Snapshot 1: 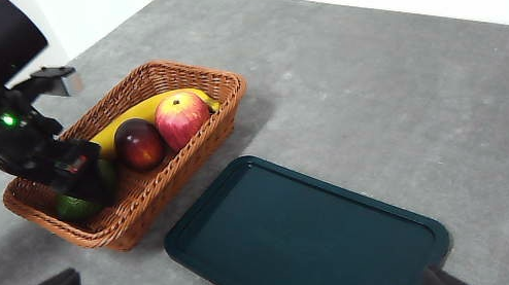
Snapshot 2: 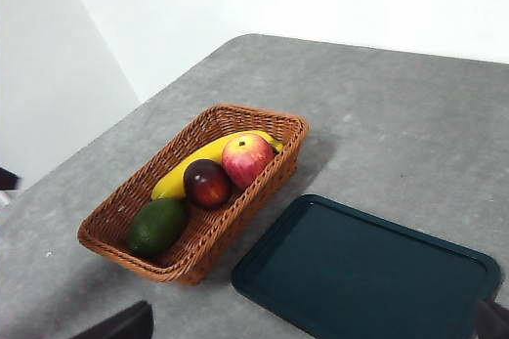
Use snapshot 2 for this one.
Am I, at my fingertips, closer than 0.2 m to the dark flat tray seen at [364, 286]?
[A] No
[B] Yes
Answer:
[A]
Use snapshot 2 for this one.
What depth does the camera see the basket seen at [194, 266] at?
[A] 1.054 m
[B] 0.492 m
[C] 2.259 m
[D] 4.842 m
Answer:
[B]
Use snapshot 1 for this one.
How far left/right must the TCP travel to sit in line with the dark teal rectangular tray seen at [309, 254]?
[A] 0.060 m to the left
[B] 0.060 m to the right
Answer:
[B]
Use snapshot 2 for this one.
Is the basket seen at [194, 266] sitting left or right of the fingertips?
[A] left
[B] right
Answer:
[A]
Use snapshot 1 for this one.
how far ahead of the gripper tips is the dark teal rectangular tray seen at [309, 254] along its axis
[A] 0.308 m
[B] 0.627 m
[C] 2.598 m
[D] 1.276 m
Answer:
[A]
